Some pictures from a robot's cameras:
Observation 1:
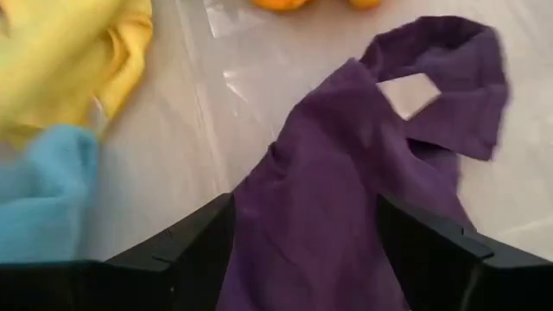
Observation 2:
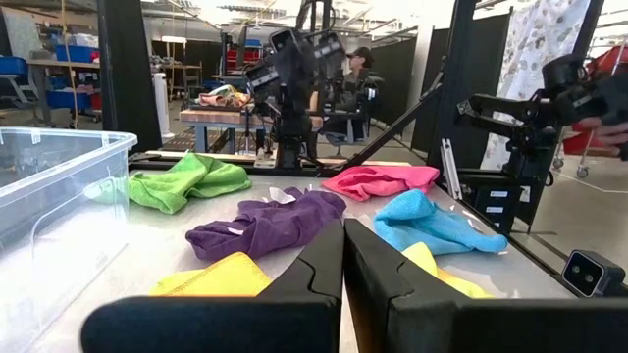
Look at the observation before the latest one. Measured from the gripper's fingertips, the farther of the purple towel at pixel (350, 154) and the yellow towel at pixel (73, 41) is the yellow towel.
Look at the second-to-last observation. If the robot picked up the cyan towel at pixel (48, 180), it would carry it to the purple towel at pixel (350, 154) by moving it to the right in the frame.
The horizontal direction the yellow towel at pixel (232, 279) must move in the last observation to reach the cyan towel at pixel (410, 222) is right.
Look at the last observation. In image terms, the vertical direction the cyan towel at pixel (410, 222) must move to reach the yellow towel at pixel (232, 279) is down.
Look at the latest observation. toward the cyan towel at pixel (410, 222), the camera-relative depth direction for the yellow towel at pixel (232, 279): farther
